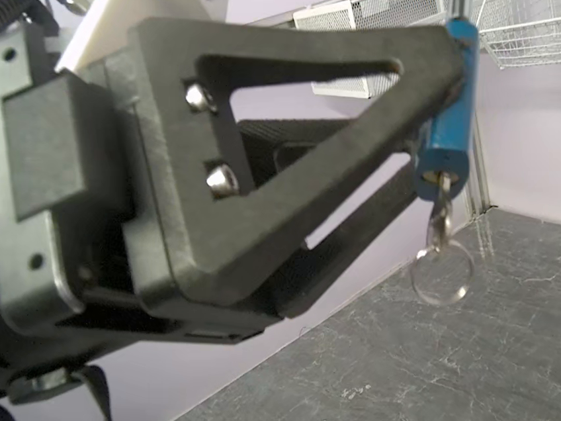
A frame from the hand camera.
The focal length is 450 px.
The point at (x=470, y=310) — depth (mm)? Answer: The camera is 552 mm from the point at (x=470, y=310).
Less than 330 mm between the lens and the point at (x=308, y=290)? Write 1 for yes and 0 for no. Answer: 1
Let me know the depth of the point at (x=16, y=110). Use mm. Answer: The depth is 105 mm.
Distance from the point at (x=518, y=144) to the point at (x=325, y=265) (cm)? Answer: Straight line: 69.6 cm.
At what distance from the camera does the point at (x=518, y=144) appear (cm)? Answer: The depth is 70.4 cm.
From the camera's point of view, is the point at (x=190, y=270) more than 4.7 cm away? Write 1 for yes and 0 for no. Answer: 1
